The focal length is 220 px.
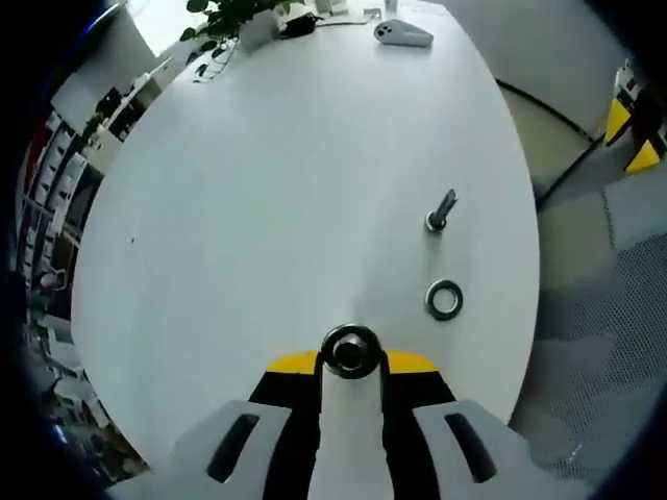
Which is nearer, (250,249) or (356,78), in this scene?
(250,249)

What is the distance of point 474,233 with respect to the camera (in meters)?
0.193

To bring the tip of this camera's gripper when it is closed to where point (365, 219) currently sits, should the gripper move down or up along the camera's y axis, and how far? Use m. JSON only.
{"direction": "up", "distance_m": 0.084}

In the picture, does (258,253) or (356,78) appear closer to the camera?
(258,253)

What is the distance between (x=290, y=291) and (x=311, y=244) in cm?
4.9

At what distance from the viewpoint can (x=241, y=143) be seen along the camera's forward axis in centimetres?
26.4

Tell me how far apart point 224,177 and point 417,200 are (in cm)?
24.2

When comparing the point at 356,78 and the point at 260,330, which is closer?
the point at 260,330

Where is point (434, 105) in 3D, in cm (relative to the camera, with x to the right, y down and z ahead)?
(12.4, -21.2, 24.5)

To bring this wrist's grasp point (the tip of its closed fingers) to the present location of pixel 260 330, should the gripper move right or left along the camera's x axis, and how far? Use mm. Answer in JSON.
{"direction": "left", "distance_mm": 81}

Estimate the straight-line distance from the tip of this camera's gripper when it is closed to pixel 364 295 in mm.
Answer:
71

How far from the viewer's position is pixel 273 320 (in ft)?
0.637

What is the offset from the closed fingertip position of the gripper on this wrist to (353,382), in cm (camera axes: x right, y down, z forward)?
(0.9, 6.4, 4.8)

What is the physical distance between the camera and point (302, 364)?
3.58 inches

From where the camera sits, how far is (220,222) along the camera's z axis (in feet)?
0.755

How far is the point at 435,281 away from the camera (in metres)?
0.185

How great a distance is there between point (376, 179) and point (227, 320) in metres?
0.214

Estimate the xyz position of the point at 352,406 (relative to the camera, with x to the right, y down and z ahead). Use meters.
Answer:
(0.005, 0.139, 0.166)

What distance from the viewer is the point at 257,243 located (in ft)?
0.710

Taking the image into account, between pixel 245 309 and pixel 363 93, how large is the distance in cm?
32.8

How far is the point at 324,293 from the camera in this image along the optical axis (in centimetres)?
19.5

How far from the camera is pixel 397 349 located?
0.176 m

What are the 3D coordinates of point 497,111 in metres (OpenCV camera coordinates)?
(0.241, -0.228, 0.235)

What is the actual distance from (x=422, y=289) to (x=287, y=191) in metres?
0.171

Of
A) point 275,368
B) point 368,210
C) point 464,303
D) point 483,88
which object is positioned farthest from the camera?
point 483,88

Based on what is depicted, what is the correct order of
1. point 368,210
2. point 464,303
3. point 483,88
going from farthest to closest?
point 483,88
point 368,210
point 464,303

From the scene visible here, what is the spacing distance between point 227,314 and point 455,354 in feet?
0.745
